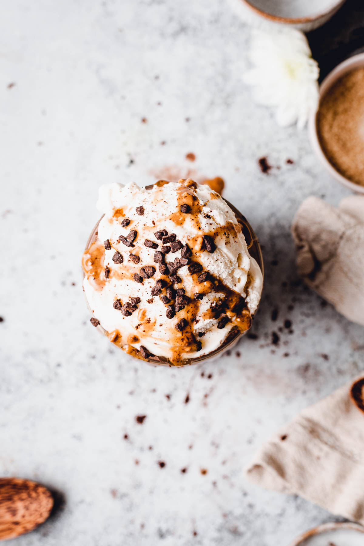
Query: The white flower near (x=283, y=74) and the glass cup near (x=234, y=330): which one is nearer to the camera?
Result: The glass cup.
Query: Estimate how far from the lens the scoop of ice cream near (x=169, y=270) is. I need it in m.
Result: Close to 0.227 m.
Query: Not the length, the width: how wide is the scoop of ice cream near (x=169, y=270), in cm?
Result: Somewhere near 7.9 cm.
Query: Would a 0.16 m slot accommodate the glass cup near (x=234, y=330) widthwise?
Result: yes
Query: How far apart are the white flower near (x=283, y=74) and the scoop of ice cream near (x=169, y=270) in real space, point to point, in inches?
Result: Somewhere around 5.3 in.
